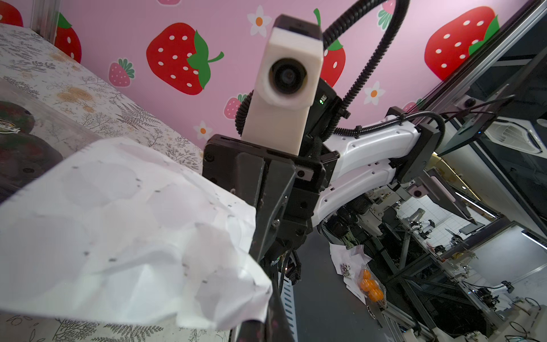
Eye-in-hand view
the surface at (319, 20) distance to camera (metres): 0.486
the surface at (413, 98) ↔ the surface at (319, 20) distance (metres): 0.334
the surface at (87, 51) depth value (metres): 0.549
